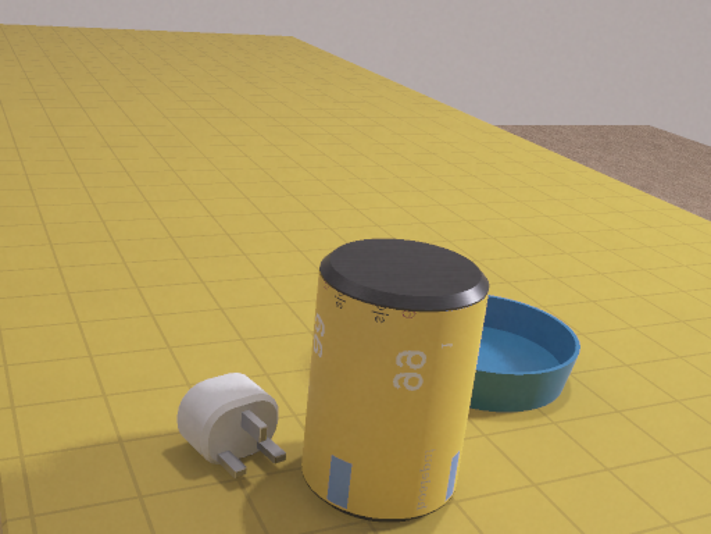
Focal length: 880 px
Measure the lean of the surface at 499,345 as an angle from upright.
About 90 deg
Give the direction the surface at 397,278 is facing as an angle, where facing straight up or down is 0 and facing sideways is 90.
About 0 deg
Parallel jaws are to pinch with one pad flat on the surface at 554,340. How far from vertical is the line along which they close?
About 79 deg
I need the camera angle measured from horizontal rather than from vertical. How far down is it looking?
About 22 deg
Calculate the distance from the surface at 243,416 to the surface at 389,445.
About 7.7 cm
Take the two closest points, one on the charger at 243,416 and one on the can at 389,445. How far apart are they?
About 0.8 cm
